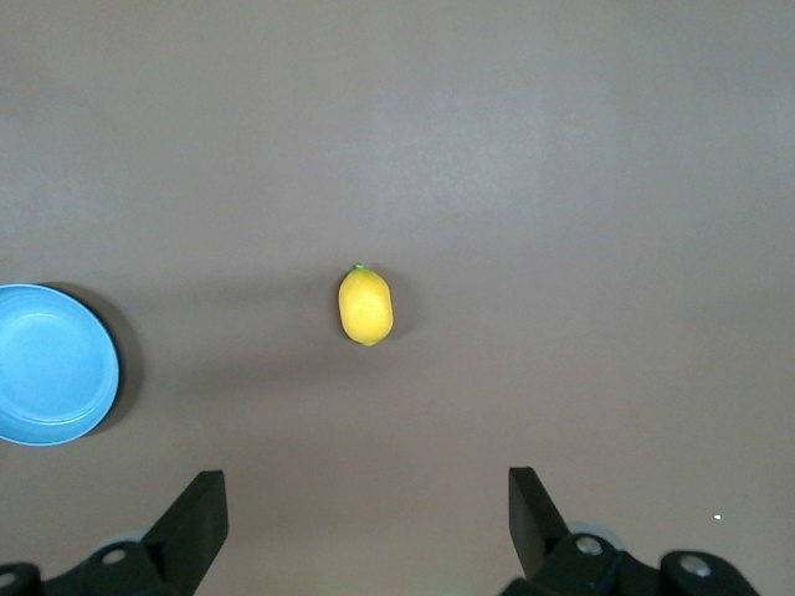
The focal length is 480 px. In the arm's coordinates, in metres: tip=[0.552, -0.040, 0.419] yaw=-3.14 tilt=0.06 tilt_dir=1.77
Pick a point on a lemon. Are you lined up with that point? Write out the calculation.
Lemon: at (365, 301)
Spot straight below the gripper: (383, 298)
Gap right in the image ≈ -0.019 m
Gap up in the image ≈ -0.002 m
Image right, in the arm's axes = (cos(yaw), sin(yaw)) = (cos(-3.14), sin(-3.14)) = (-1.000, -0.002)
Image up, in the arm's axes = (-sin(yaw), cos(yaw)) = (0.002, -1.000)
Move = gap right × image right + gap up × image up = -0.019 × (-1.000, -0.002) + (-0.002) × (0.002, -1.000) = (0.019, 0.002) m
Goal = tip + move = (0.552, -0.040) + (0.019, 0.002) = (0.571, -0.038) m
Distance to move = √(0.019² + 0.002²) = 0.019 m
Lined up (within 0.02 m)? 0.019 < 0.02, so yes
